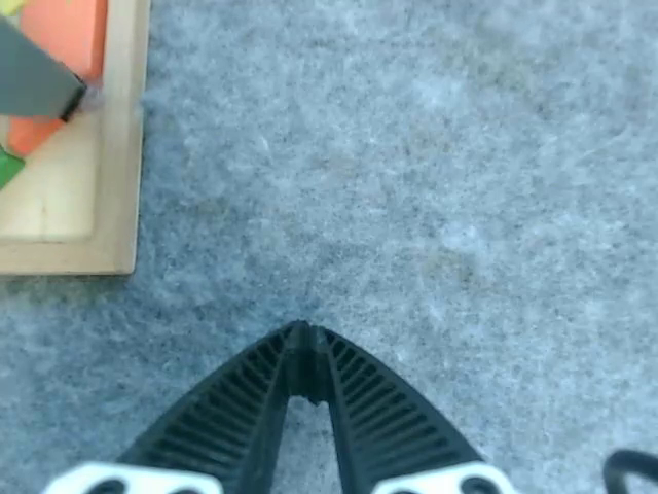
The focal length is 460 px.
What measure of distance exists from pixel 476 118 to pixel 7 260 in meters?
0.14

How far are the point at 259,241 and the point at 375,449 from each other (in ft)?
0.24

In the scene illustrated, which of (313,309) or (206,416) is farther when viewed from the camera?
(313,309)

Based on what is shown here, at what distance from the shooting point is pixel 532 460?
12.3 cm

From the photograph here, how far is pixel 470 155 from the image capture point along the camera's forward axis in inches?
5.34

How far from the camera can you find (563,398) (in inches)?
4.91

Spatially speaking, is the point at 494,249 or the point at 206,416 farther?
the point at 494,249

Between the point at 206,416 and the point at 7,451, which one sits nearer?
the point at 206,416

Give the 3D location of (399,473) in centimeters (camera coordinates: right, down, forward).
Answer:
(1.0, 3.8, 7.9)

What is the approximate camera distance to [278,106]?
14.3 cm

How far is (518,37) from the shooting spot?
139 mm

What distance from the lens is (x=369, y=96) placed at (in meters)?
0.14

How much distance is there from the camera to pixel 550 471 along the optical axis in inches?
4.81

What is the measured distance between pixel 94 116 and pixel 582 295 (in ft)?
0.51

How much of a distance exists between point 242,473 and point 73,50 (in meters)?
0.14

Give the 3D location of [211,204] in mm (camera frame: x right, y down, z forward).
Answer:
(-39, -13, 141)

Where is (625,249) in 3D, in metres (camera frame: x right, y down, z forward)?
(0.079, 0.001, 0.129)

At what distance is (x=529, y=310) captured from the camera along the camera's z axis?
129 mm

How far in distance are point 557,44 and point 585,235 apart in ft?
0.19

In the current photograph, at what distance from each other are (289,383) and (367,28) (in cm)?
10.7

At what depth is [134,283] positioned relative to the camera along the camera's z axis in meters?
0.14
